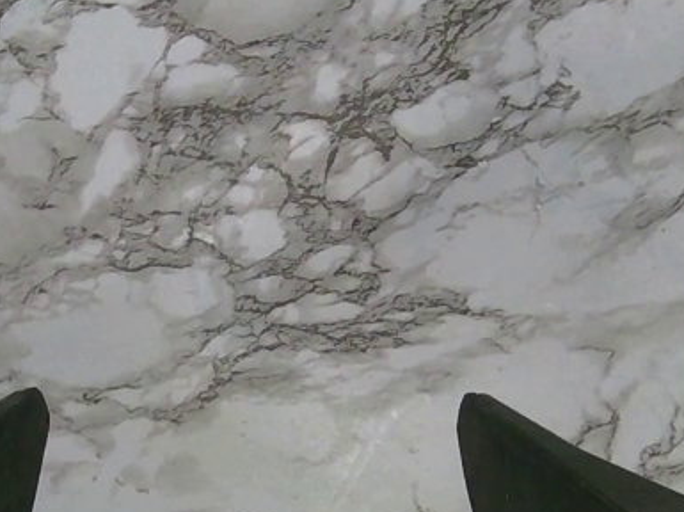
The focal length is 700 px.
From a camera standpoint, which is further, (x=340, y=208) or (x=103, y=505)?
(x=103, y=505)

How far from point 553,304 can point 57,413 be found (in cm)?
23.9

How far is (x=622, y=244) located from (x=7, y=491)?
0.797ft

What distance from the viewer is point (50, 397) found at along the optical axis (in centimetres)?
33.1

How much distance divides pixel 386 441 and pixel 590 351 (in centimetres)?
9.5

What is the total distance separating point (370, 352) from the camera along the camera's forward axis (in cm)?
30.6

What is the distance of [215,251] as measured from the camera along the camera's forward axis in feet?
1.006

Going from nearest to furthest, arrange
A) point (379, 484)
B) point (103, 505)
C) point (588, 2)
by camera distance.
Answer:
point (588, 2), point (379, 484), point (103, 505)

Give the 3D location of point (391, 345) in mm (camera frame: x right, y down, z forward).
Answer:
(21, 39, 304)

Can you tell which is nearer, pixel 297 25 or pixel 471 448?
pixel 471 448

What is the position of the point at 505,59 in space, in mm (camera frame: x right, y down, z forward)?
(62, -74, 279)

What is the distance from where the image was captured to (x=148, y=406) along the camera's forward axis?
325 millimetres

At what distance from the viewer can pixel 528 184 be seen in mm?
286

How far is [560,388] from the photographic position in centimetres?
29.8

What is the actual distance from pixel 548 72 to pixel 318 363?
150 mm

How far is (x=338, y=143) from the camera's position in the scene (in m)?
0.292

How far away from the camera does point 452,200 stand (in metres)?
0.290

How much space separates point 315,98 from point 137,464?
7.64 inches

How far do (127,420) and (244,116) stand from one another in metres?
0.156

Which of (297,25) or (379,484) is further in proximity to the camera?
(379,484)

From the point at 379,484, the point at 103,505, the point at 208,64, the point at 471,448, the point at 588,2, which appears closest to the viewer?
the point at 471,448

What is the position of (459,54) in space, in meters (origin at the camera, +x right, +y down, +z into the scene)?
(0.044, -0.077, 0.280)

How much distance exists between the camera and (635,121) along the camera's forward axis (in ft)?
0.908
